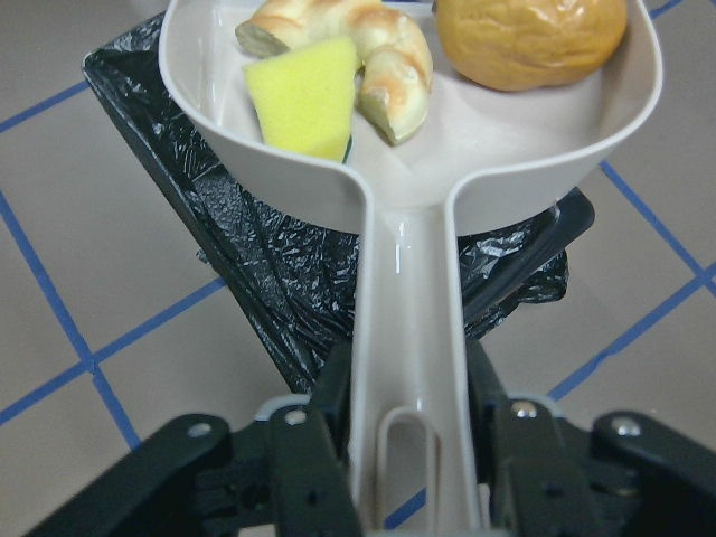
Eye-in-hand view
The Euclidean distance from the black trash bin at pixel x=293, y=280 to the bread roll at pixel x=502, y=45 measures 20 centimetres.
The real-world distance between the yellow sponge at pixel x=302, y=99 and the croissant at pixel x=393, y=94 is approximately 4 centimetres.
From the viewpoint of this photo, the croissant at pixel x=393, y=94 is 21 centimetres away.
